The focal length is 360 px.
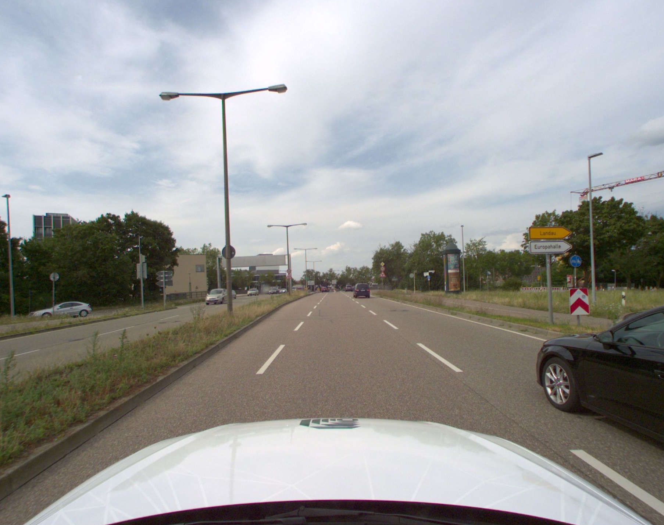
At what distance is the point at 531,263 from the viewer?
54.8 m

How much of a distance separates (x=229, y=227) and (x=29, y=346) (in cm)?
817

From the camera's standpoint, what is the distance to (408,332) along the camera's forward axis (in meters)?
11.2

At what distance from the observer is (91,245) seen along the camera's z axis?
133ft

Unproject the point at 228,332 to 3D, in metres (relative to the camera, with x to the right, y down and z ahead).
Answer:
(-3.02, 2.02, 10.23)

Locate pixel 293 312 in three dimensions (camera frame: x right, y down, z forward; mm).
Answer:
(-2313, 2920, 20884)

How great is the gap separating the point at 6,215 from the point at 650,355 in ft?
103

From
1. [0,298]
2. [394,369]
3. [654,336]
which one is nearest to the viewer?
[654,336]

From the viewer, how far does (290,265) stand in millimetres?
60487

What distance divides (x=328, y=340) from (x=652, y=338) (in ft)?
24.0

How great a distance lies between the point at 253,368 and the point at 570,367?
4.87 meters

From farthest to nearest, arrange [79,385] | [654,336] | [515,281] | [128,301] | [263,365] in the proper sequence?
[515,281] > [128,301] > [263,365] > [79,385] > [654,336]

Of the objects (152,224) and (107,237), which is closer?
(107,237)

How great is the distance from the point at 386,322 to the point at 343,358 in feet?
23.6

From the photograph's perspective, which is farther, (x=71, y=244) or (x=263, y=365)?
(x=71, y=244)

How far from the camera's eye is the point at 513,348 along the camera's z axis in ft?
26.7

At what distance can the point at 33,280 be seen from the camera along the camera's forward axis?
3743 cm

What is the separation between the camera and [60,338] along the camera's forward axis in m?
13.1

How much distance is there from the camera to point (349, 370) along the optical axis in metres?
6.19

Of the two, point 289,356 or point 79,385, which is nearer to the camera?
point 79,385

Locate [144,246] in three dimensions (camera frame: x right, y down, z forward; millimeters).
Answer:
(-26083, -2079, 49062)

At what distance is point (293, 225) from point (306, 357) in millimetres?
43962

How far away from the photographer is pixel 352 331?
11.6 metres
